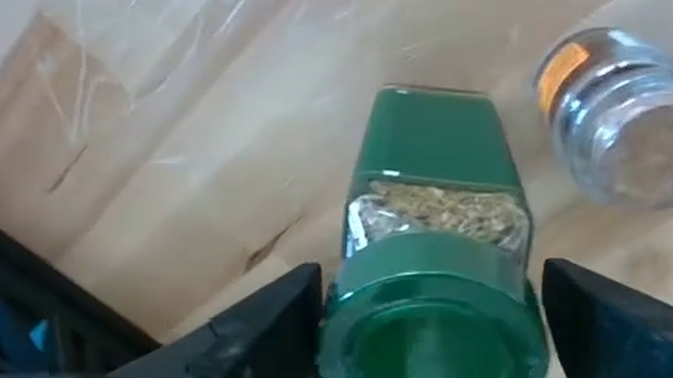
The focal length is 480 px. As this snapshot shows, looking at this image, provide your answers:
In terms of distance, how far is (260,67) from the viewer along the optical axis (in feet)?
0.592

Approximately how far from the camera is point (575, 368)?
8.5cm

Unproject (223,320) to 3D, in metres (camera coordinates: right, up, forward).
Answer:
(-0.017, -0.020, 0.076)

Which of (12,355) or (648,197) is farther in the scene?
(12,355)

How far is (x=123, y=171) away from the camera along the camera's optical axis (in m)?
0.216

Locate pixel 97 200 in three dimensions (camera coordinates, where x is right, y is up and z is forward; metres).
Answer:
(-0.107, -0.005, 0.227)

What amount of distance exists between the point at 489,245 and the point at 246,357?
4.8cm

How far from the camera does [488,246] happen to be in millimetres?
87

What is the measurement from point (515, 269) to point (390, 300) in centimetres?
2.4

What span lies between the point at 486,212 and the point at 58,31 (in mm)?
174

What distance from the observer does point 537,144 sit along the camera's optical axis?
17.5cm

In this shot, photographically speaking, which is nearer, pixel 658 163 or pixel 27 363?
pixel 658 163

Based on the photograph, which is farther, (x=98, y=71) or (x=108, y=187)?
(x=108, y=187)

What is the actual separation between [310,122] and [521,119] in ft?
0.260

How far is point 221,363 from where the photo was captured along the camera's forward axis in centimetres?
6.3

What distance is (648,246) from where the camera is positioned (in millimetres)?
187

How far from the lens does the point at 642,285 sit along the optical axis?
19.7 cm

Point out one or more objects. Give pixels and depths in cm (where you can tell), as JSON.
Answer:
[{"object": "clear-lidded jar", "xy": [635, 114]}, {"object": "green-lidded spice jar", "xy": [435, 315], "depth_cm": 8.1}]
